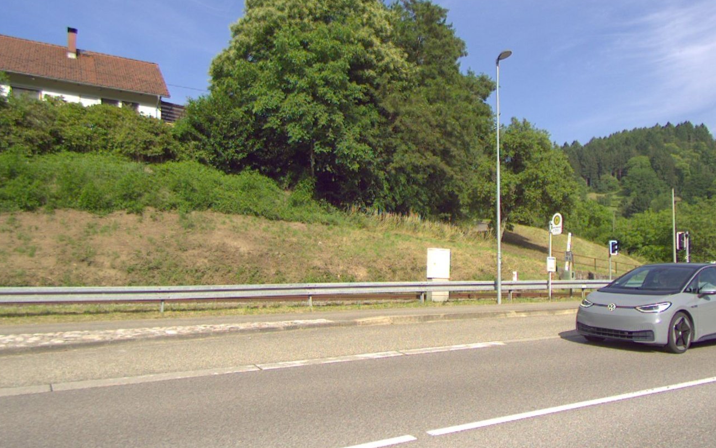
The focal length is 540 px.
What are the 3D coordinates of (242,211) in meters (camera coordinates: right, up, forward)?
(-5.89, 0.63, 27.56)

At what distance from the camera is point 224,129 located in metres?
31.0

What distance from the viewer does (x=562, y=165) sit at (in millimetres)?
39628

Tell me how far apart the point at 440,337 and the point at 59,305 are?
8.78 meters

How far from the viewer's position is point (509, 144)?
127ft

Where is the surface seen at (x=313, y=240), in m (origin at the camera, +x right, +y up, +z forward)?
(-2.25, -0.81, 27.38)

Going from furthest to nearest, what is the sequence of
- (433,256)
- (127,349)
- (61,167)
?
1. (61,167)
2. (433,256)
3. (127,349)

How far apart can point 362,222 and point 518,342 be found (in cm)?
2168

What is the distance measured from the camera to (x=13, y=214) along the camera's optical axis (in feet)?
73.6

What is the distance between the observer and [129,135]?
2924cm

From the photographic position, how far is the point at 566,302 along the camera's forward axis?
1730 cm

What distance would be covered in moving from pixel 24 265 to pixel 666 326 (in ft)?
69.4

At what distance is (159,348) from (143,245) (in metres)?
16.0

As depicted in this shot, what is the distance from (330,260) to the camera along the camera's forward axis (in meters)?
26.6

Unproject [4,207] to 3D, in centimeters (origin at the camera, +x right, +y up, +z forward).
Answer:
(-1494, 64, 2290)

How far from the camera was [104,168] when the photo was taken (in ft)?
88.5

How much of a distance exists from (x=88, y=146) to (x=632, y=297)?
27.7 metres

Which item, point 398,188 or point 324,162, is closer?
point 324,162

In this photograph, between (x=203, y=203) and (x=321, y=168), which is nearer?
(x=203, y=203)

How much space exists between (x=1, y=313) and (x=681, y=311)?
43.2ft

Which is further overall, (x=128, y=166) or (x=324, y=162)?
(x=324, y=162)

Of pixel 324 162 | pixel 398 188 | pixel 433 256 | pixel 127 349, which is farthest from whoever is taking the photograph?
pixel 398 188

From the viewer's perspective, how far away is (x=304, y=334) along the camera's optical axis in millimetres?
10214
